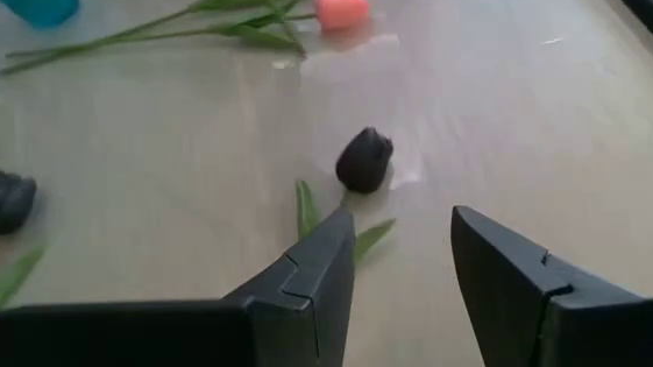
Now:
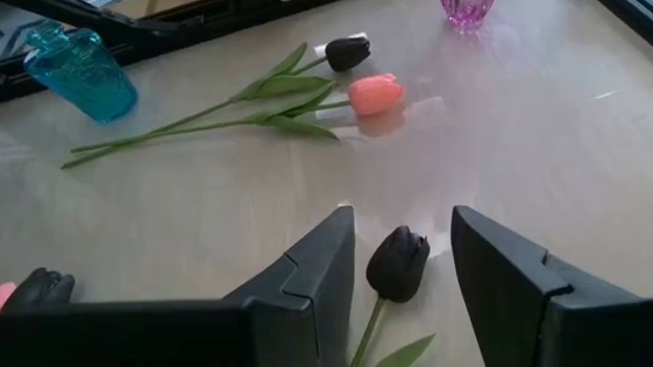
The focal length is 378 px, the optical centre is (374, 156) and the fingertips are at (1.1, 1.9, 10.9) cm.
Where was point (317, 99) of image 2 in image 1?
[281, 10]
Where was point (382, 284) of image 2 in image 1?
[350, 179]
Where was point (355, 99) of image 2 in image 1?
[321, 11]
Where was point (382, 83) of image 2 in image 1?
out of view
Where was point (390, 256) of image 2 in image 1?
[358, 153]
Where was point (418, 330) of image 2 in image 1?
[380, 217]
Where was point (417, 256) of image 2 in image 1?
[382, 154]
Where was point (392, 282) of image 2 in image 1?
[359, 177]
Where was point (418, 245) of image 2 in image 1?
[383, 144]
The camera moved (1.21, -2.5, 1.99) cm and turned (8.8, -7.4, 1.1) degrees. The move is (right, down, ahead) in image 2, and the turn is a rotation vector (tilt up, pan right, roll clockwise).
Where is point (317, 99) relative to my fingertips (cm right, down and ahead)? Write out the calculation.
Match in image 1: (281, 10)
Lens distortion: small
With the camera's turn undone = (281, 10) rotated by (-8.8, 7.4, -1.1) degrees = (332, 77)
Disparity in y = 77 - 99 = -22 px
Pixels from centre = 77 - 156 = -79 px
Depth = (focal length · move down - pixels from centre · move ahead) / disparity = (378 · (-2.5) - (-79) · 1.99) / (-22) = (-945 - (-157.21)) / (-22) = -787.79 / (-22) = 35.8 cm
Right of the camera = (x - centre x) · depth / focal length = (317 - 374) · 35.8 / 378 = -5.4 cm
Down from the camera = (y - centre y) · depth / focal length = (99 - 156) · 35.8 / 378 = -5.4 cm
From the fingertips = (right, down, depth) - fingertips = (-5.4, -5.4, 35.8) - (1.1, 1.9, 10.9) = (-6.5, -7.3, 24.9) cm
Is that point where the fingertips would close? no
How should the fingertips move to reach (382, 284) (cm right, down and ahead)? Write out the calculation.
Match in image 1: (350, 179)
Lens distortion: small
With the camera's turn undone = (350, 179) rotated by (-8.8, 7.4, -1.1) degrees = (400, 238)
Disparity in y = 238 - 284 = -46 px
Pixels from centre = 238 - 156 = 82 px
Depth = (focal length · move down - pixels from centre · move ahead) / disparity = (378 · (-2.5) - 82 · 1.99) / (-46) = (-945 - 163.18) / (-46) = -1108.18 / (-46) = 24.1 cm
Right of the camera = (x - centre x) · depth / focal length = (382 - 374) · 24.1 / 378 = 0.5 cm
Down from the camera = (y - centre y) · depth / focal length = (284 - 156) · 24.1 / 378 = 8.2 cm
From the fingertips = (right, down, depth) - fingertips = (0.5, 8.2, 24.1) - (1.1, 1.9, 10.9) = (-0.6, 6.3, 13.2) cm
Is that point where the fingertips would close? no
